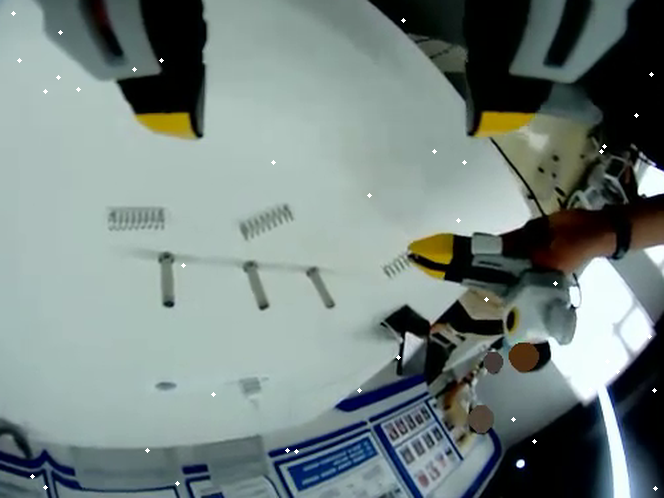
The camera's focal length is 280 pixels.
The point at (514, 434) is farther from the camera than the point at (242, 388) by 2.60 m.
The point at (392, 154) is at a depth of 0.28 m.
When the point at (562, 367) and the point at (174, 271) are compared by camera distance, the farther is the point at (562, 367).
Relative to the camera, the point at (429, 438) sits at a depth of 2.67 m.
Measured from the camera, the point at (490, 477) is 2.45 m away.
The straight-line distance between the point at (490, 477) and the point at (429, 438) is 1.41 m.
